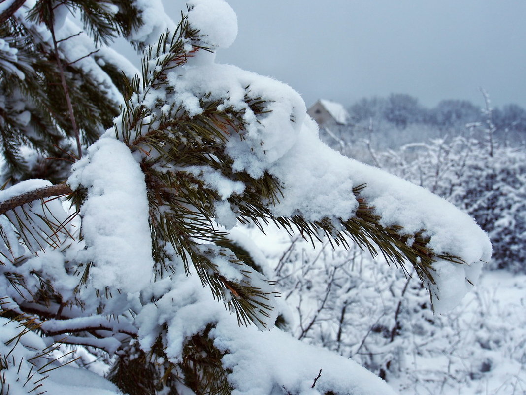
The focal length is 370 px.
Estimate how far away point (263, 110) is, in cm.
38.3
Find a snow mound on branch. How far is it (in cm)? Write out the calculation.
Position in the image: (333, 173)
Endpoints: (175, 71), (477, 271)
Span in the image = sqrt((477 - 175)**2 + (271 - 71)**2) = 362 px
True span ~ 38.2 cm
Depth = focal length * true span / span in the image = 370 * 38.2 / 362 = 39.0 cm
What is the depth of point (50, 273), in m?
0.581
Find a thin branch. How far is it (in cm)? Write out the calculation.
Position in the image: (84, 56)
Endpoints: (68, 64), (99, 49)
Span in the image = sqrt((99 - 68)**2 + (64 - 49)**2) = 34 px
True span ~ 7.1 cm
Depth = focal length * true span / span in the image = 370 * 7.1 / 34 = 77.3 cm
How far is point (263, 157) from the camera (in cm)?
39.0
